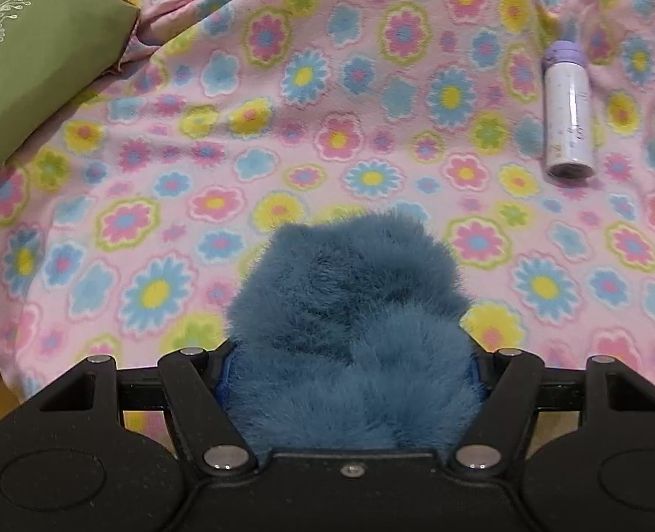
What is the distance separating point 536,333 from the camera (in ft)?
1.00

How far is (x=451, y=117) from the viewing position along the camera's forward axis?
50.2 centimetres

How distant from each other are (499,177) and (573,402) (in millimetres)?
444

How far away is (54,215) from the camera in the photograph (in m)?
0.40

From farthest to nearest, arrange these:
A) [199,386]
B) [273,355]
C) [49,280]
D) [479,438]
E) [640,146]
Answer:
[640,146] > [49,280] > [273,355] > [199,386] > [479,438]

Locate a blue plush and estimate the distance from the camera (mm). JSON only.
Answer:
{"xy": [350, 316], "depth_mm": 131}

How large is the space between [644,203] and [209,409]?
54.2cm

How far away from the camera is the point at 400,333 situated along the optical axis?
0.406 feet

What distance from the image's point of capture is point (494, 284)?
0.34 m

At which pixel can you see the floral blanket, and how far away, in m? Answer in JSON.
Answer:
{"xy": [292, 115], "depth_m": 0.511}

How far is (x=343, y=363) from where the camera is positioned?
0.401 feet

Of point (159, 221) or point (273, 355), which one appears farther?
point (159, 221)

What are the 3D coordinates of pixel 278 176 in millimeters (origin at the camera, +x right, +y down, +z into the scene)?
(-56, -100, 473)

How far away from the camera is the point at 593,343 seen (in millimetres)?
296

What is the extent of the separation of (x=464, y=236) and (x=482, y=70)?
0.24m

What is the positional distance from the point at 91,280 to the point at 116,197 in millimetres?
111

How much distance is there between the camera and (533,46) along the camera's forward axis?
47.1 centimetres

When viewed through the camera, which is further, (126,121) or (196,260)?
(126,121)

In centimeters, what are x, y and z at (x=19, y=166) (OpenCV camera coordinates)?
(-33.4, -9.8, 36.5)
